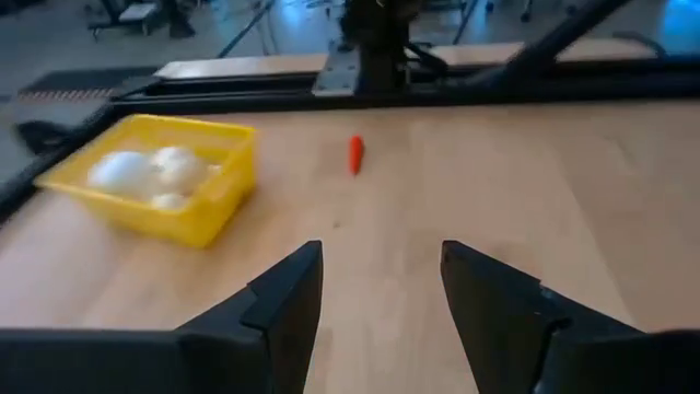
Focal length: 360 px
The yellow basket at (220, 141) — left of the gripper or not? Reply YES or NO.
YES
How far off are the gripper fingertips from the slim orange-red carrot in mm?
About 295 mm
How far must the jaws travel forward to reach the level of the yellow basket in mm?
About 253 mm
